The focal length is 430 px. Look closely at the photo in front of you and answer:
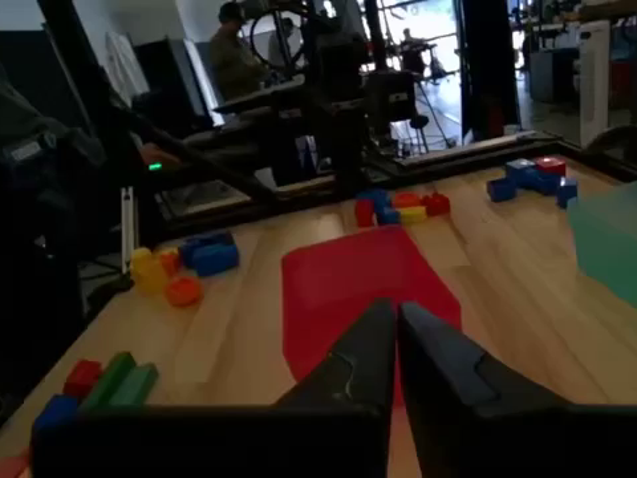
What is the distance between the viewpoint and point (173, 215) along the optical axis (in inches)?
34.12

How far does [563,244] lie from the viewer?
0.449 m

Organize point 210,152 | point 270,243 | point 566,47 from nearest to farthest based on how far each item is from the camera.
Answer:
point 270,243 < point 210,152 < point 566,47

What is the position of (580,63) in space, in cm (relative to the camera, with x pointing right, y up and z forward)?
(189.9, 127.9, 295.9)

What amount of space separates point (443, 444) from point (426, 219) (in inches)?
21.81

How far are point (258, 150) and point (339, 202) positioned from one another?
0.425 metres

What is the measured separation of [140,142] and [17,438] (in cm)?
57.4

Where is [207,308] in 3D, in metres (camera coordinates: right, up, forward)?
(-0.130, -0.083, 0.525)

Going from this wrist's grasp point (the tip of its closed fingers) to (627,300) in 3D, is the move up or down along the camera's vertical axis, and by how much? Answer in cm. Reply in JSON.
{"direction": "down", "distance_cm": 3.3}

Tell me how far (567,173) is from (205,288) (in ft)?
1.824

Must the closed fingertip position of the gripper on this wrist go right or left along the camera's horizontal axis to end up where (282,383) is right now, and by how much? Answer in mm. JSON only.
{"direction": "left", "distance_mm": 51}

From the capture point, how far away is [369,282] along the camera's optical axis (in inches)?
17.84

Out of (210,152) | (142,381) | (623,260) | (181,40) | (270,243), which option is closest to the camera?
(623,260)

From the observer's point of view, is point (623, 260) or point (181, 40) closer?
point (623, 260)

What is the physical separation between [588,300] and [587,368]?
88mm

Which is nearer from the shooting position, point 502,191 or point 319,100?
point 319,100

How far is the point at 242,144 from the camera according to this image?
3.721 ft

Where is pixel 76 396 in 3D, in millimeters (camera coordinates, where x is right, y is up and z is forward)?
(-209, -137, 391)

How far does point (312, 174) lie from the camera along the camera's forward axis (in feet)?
3.793

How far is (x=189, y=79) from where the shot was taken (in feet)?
12.791

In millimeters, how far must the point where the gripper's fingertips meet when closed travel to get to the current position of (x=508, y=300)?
325

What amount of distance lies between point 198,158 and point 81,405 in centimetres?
46.8

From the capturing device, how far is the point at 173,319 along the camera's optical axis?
52.2 centimetres

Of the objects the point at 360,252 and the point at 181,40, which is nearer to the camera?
the point at 360,252

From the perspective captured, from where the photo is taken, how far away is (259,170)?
1159 mm

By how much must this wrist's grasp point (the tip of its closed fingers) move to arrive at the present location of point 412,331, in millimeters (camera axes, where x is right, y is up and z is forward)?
(-2, 1, -23)

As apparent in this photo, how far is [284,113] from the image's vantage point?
0.610 metres
